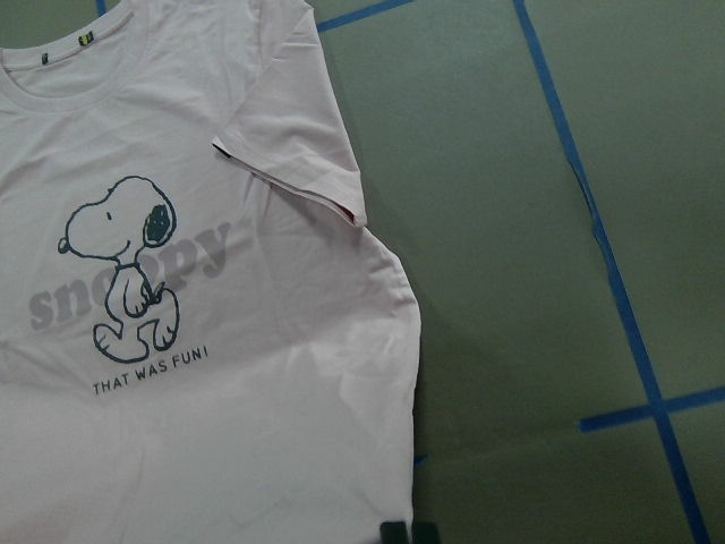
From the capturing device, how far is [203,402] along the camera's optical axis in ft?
1.451

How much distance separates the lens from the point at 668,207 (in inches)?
16.36

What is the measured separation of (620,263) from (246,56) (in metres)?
0.386

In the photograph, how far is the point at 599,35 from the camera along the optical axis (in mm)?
450

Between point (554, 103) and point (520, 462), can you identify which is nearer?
point (520, 462)

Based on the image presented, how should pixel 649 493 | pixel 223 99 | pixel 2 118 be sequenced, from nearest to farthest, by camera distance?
1. pixel 649 493
2. pixel 223 99
3. pixel 2 118

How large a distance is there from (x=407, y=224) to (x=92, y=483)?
339 mm

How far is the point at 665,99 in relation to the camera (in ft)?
1.415

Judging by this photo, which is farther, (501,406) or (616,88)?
(616,88)

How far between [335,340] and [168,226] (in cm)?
19.2

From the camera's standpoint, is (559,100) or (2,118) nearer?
(559,100)

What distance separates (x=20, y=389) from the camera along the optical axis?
1.560ft

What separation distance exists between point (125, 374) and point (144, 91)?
0.903ft

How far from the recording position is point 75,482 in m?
0.434

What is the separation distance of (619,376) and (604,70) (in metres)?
0.255

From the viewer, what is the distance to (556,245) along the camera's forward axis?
42.5 cm

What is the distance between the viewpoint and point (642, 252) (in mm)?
413

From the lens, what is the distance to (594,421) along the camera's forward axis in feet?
1.304

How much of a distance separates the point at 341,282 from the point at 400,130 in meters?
0.146

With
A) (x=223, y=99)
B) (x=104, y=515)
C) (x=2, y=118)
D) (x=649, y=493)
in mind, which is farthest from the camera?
(x=2, y=118)

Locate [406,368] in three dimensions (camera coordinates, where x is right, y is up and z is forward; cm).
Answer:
(3.3, -7.7, 40.7)

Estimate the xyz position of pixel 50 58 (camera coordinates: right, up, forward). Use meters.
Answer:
(-0.328, 0.222, 0.546)

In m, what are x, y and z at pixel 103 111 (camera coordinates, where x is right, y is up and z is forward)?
(-0.260, 0.159, 0.523)
